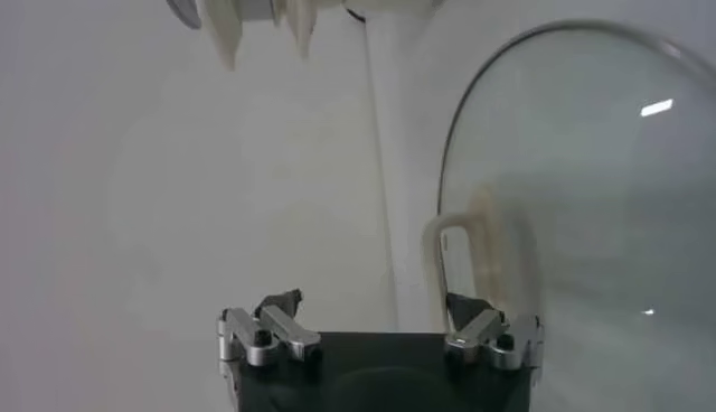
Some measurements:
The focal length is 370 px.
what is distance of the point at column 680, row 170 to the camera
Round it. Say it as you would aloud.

fourteen centimetres

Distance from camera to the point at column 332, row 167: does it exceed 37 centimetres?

yes

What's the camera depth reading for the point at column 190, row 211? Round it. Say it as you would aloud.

fifty-nine centimetres

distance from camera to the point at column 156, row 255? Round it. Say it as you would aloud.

fifty-eight centimetres

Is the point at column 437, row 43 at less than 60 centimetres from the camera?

yes

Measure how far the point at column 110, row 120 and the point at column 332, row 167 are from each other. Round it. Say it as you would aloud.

thirty-six centimetres

